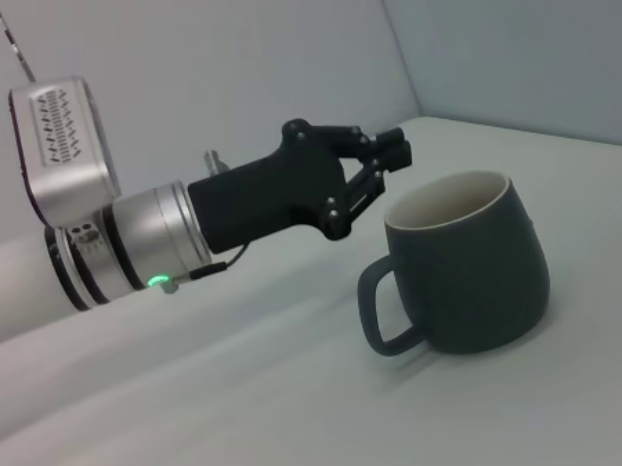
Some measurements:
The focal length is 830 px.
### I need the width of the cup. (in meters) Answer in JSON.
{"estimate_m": 0.114}

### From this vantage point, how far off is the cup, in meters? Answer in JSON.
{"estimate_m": 0.477}

